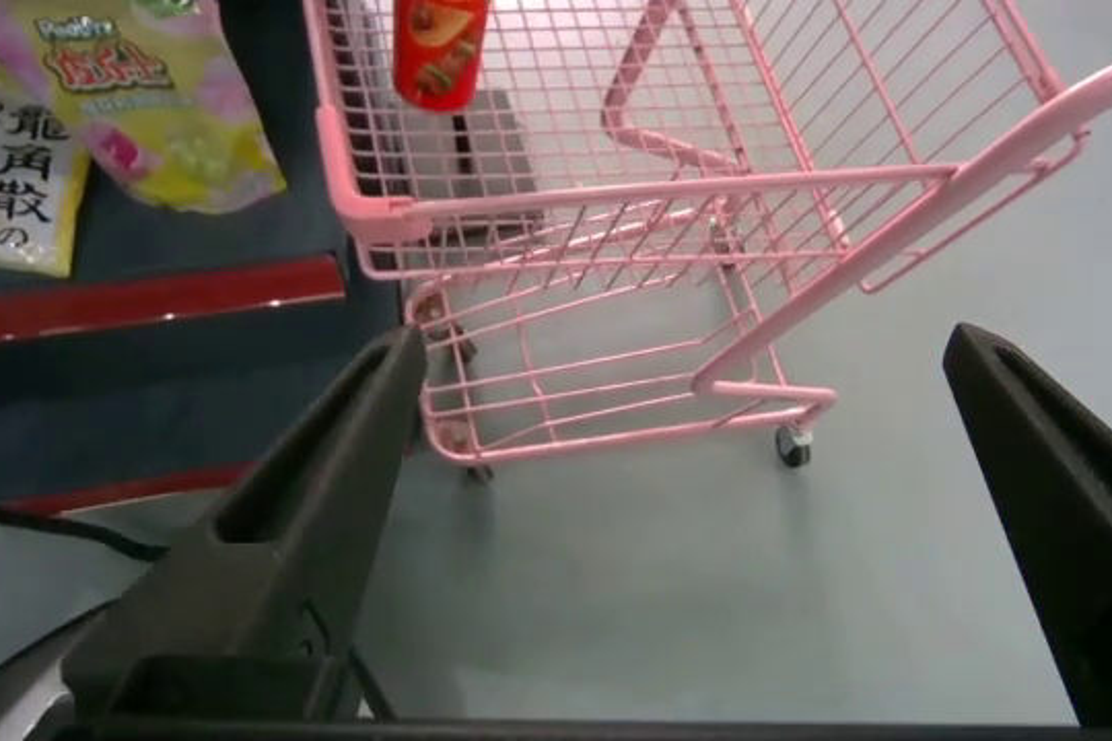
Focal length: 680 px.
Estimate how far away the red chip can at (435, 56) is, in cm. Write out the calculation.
True size ≈ 6.3 cm
Endpoints: (394, 56), (480, 56)
Apparent size = 480 - 394 = 86 px
Depth = focal length × true size / apparent size = 680 × 6.3 / 86 = 49.8 cm
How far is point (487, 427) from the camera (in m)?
1.04
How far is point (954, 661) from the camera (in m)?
1.07
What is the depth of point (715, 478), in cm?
109.8
